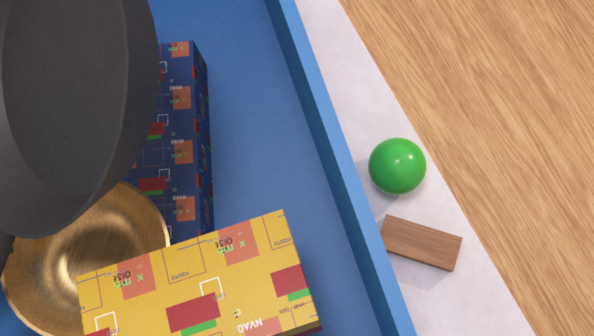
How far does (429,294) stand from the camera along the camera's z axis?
0.612 m

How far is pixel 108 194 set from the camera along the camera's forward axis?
0.564 metres

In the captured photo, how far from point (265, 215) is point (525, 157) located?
91.7cm

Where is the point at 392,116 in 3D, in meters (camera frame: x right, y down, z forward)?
(0.100, -0.054, 0.656)

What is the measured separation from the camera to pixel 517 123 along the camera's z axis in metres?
1.287

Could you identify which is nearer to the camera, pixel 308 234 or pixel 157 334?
pixel 157 334

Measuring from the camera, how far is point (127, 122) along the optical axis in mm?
382

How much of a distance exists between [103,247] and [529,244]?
3.005ft

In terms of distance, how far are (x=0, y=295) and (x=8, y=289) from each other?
0.139 m

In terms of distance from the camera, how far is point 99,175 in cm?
45.7

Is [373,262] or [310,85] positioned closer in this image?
[373,262]

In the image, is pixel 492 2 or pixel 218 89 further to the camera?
pixel 492 2

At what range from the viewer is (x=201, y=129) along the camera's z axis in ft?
2.029

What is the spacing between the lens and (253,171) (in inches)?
25.61

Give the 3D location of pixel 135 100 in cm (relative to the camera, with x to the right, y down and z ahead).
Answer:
(-9.9, -4.1, 38.6)

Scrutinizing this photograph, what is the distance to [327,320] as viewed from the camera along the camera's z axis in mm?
610

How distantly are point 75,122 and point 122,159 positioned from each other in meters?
0.092
